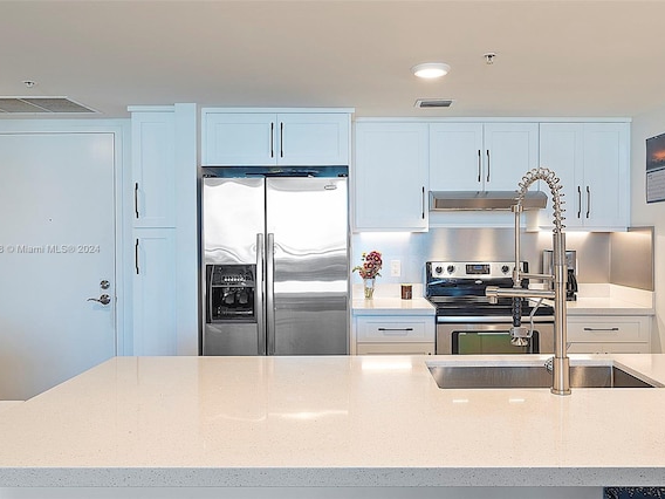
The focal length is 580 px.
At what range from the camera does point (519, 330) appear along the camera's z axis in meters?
1.75

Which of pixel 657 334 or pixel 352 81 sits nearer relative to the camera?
pixel 352 81

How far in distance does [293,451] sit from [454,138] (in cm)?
318

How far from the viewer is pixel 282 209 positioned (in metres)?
3.56

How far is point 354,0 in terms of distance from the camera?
201cm

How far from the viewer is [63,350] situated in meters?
4.15

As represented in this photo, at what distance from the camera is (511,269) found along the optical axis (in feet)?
14.1

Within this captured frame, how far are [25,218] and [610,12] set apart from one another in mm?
3838

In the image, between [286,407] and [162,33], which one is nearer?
[286,407]

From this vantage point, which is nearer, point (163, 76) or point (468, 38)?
point (468, 38)

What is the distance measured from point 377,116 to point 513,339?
2.48 m

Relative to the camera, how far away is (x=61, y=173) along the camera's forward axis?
4.13 meters

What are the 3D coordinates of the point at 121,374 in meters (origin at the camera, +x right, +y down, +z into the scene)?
(-0.71, 0.42, 1.93)

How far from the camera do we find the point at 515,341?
71.1 inches

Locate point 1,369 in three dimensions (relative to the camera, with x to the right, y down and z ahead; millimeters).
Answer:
(-2378, 863, 4150)

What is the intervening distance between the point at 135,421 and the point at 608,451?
1094mm

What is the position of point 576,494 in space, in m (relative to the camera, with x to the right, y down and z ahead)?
(0.64, 0.65, 1.55)

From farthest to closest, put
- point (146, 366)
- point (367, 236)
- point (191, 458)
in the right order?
point (367, 236) → point (146, 366) → point (191, 458)

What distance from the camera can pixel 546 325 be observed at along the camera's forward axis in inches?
147

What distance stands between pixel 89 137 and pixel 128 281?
1.06 m

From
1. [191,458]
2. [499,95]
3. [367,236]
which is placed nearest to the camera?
[191,458]

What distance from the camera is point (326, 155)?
3730mm

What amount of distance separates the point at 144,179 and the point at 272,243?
0.95m
